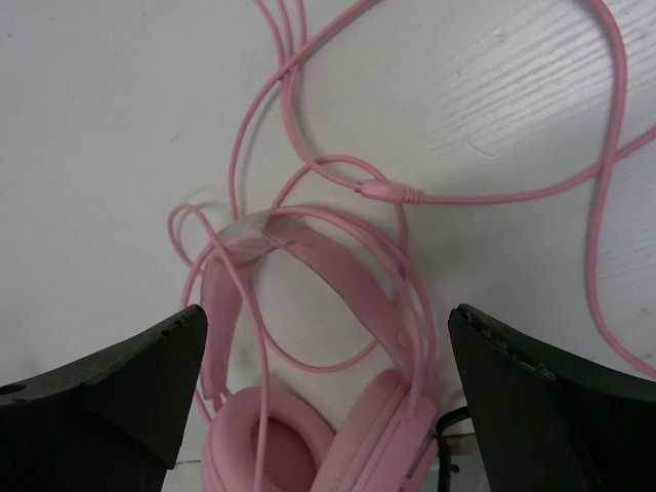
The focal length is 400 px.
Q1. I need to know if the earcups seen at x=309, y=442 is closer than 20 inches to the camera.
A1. Yes

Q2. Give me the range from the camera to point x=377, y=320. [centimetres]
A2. 22.5 centimetres

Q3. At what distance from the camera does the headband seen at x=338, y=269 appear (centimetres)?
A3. 23.4 centimetres

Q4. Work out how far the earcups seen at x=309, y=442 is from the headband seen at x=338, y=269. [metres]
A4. 0.147 metres

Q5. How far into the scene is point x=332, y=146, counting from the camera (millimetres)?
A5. 245 millimetres

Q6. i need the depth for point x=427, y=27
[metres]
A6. 0.201 metres

